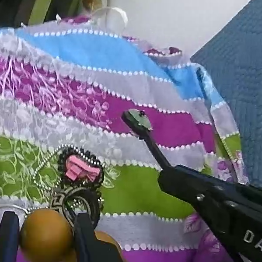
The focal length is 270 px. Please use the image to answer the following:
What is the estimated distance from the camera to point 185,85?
1.628ft

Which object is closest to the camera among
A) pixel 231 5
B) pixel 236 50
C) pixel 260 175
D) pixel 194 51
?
pixel 260 175

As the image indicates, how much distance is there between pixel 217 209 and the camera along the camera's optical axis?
13.4 cm

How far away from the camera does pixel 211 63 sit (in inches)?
19.85

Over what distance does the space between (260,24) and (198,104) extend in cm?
19.7

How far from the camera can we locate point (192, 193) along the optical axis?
6.57 inches

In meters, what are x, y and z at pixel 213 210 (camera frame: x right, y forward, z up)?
(0.047, 0.137, -0.040)

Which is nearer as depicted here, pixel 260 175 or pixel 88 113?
pixel 88 113

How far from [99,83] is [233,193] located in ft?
0.85

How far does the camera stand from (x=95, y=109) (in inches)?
13.75

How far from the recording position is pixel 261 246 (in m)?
0.10

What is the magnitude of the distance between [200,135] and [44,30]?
0.30 meters

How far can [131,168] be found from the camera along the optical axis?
326mm

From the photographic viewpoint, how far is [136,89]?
1.382 feet

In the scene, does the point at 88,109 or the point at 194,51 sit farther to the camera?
the point at 194,51

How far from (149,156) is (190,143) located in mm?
92

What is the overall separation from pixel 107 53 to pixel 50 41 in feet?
0.30

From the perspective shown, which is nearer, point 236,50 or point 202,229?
point 202,229

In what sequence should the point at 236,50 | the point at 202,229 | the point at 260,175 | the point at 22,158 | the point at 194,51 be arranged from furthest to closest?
the point at 194,51 > the point at 236,50 > the point at 260,175 > the point at 202,229 > the point at 22,158

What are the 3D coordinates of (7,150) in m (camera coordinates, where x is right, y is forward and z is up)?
(-0.113, 0.231, -0.018)

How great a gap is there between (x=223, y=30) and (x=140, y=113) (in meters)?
0.36

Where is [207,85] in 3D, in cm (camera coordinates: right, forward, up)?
(14.2, 47.5, 8.0)

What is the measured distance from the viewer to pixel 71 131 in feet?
1.00
